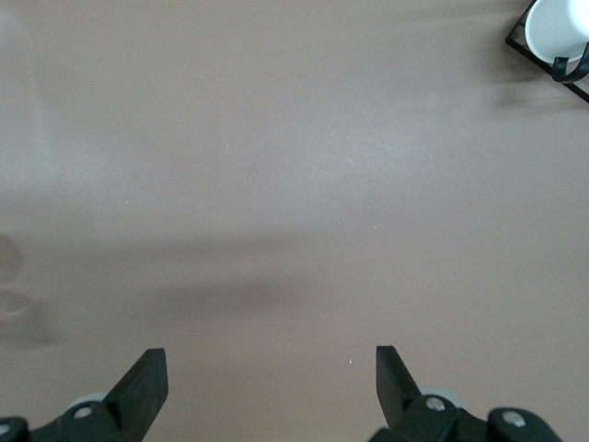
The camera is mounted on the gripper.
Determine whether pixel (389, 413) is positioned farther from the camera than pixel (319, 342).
No
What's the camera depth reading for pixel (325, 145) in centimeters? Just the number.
55.7
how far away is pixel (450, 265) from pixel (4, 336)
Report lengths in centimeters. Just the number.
76.4
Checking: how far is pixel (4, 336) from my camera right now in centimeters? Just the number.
61.0
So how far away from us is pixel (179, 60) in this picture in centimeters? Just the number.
55.1
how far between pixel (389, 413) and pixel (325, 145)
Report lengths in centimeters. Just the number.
46.9
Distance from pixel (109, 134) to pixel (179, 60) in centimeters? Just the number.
16.3
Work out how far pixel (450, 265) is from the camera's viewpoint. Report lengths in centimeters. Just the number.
56.9
